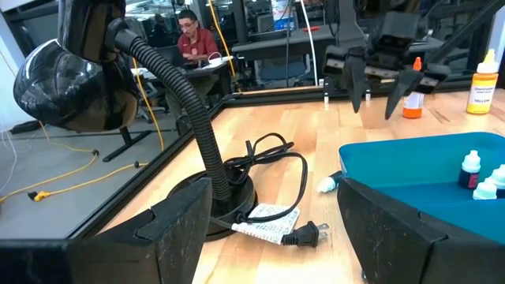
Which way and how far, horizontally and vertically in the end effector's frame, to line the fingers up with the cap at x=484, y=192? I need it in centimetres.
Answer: Move 22.9 cm right and 8.2 cm down.
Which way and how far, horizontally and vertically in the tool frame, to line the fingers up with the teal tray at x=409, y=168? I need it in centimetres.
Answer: Go 18.9 cm right and 8.6 cm down.
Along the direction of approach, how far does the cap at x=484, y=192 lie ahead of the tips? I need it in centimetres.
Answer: That'd be 13.5 cm.
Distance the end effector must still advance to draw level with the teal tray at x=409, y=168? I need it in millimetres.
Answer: The teal tray at x=409, y=168: 203 mm.
